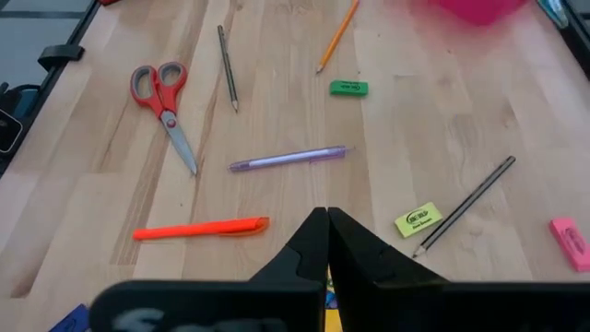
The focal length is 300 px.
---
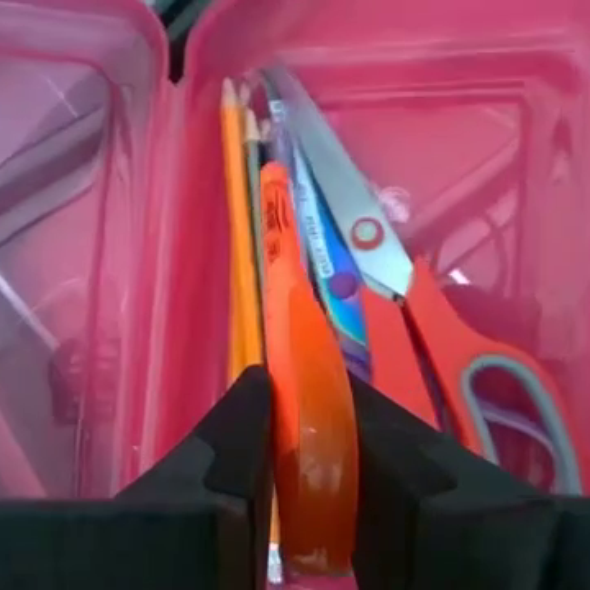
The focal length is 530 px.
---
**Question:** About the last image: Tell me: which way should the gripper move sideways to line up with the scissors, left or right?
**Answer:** right

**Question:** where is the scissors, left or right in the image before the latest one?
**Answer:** left

